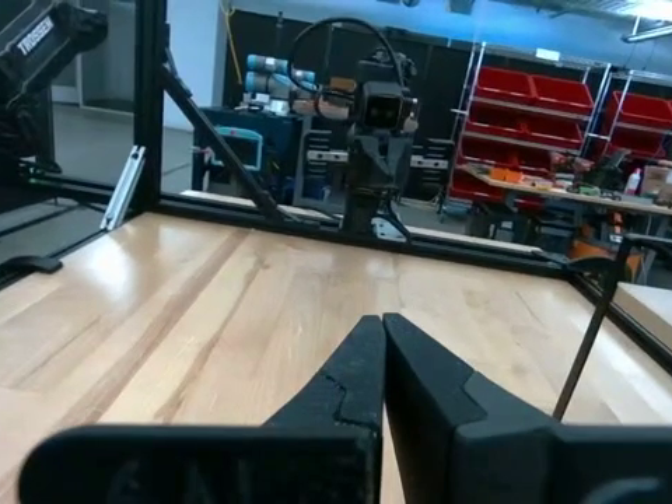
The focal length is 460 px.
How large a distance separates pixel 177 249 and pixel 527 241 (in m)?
2.581

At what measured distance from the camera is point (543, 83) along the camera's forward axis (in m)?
3.608

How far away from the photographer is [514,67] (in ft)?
12.325

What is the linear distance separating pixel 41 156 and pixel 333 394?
0.864m

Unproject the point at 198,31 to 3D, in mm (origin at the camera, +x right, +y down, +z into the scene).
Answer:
(-1192, -1902, 3882)

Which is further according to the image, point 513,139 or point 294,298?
point 513,139

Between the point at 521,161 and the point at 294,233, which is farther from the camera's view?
the point at 521,161

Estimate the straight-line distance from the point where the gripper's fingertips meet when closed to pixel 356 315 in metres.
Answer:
0.413

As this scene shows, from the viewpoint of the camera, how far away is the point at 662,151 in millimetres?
3684

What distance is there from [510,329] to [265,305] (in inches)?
11.51

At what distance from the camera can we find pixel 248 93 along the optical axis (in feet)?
8.336

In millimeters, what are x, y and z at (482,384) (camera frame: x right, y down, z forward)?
(22, 20, 70)

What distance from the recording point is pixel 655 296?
286 mm

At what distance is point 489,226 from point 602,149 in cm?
172.7

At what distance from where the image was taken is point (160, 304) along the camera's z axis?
47.0cm

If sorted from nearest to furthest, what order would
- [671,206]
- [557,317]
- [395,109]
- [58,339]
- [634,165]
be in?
[58,339]
[395,109]
[557,317]
[671,206]
[634,165]

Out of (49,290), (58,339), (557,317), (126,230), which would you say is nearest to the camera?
(58,339)

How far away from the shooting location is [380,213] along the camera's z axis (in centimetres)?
76.0

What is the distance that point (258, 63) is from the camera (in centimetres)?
243.8

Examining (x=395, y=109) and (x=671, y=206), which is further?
(x=671, y=206)

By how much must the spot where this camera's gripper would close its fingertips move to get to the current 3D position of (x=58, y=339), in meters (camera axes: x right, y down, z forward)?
(-0.250, 0.057, 0.277)

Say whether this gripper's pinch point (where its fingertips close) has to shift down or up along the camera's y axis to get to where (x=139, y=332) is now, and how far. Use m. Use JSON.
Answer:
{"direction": "down", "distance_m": 0.056}

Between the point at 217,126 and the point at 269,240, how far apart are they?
6.347 ft

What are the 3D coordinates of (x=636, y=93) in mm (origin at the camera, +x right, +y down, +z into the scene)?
(2545, -1348, 3832)

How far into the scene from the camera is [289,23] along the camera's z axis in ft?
11.511

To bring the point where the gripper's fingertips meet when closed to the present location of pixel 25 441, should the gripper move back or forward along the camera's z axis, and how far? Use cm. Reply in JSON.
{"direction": "forward", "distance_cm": 17.3}

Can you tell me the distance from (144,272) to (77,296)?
8.6 centimetres
